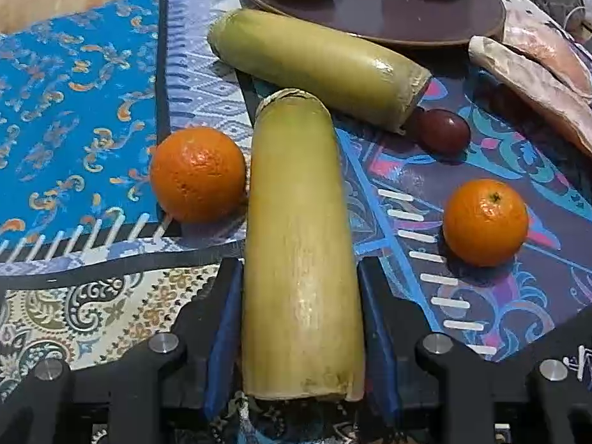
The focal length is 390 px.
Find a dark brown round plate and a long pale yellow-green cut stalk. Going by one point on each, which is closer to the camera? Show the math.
Dark brown round plate: pixel (430, 14), depth ≈ 25.6 cm
Long pale yellow-green cut stalk: pixel (299, 244), depth ≈ 10.8 cm
Comparison: 10.8 < 25.6
Closer: long pale yellow-green cut stalk
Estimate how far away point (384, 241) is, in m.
0.14
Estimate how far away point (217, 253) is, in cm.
13.8
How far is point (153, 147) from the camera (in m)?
0.17
